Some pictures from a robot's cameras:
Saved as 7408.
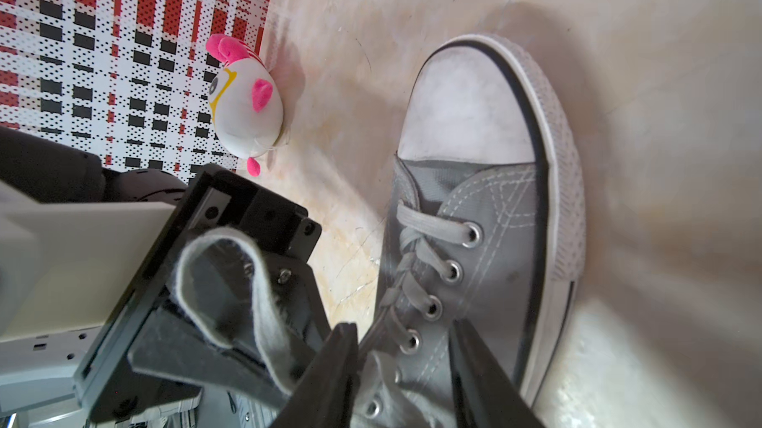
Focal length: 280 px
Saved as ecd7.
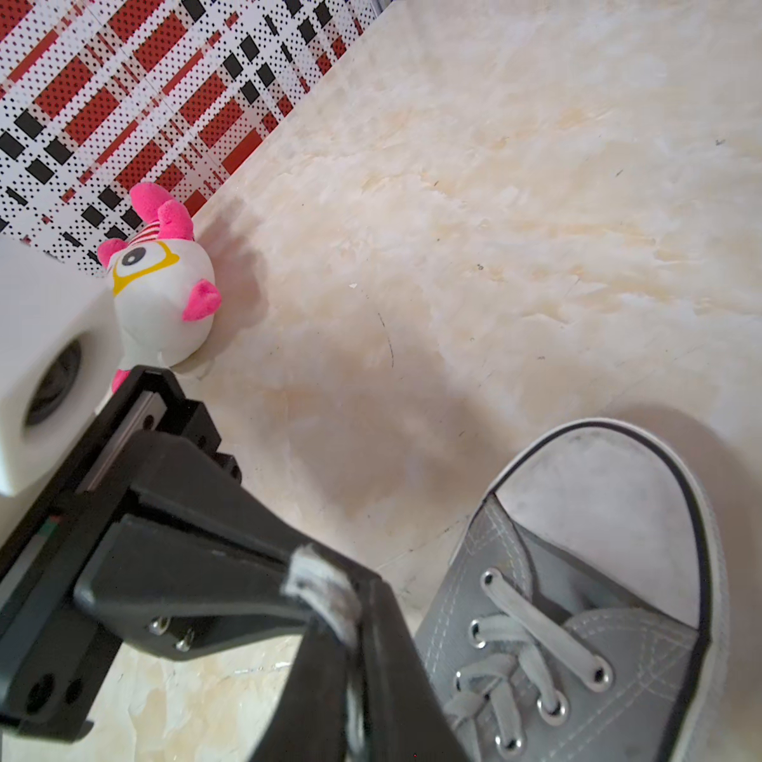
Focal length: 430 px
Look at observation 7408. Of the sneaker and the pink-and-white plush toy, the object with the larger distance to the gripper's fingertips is the pink-and-white plush toy.
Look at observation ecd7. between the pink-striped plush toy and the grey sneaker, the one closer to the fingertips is the grey sneaker.
